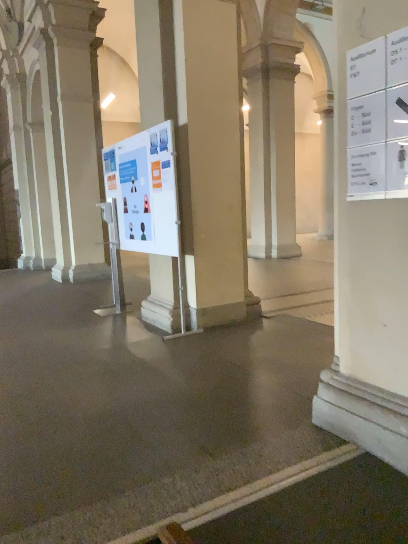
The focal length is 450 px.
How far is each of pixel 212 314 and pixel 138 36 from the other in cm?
278

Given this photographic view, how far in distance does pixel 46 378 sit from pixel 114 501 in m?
1.62

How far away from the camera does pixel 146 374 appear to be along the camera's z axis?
3238 millimetres

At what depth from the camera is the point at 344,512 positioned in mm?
1707

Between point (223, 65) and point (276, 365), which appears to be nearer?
point (276, 365)

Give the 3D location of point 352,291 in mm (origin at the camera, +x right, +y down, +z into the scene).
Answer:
(732, 123, 2219)

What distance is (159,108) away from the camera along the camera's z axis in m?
4.36

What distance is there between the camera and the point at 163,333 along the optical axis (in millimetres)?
4340

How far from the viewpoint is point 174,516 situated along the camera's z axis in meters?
1.69

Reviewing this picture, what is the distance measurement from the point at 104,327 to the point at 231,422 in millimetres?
2528

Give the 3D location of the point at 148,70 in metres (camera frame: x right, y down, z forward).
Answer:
(-0.52, -1.87, 4.34)

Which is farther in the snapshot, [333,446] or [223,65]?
[223,65]

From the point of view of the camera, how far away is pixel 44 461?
6.98 feet

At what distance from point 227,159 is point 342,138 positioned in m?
2.27

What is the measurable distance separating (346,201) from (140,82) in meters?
3.01

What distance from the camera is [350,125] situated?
212cm

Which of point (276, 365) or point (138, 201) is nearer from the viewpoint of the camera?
point (276, 365)

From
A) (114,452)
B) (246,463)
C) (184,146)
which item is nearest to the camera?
(246,463)

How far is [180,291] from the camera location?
166 inches

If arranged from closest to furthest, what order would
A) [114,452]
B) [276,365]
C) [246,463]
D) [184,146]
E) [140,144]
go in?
[246,463] < [114,452] < [276,365] < [184,146] < [140,144]

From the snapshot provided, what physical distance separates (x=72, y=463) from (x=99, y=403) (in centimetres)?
65

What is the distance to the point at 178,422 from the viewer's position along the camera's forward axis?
246 centimetres

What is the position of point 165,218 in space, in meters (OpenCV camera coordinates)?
(-0.36, -0.45, 4.34)
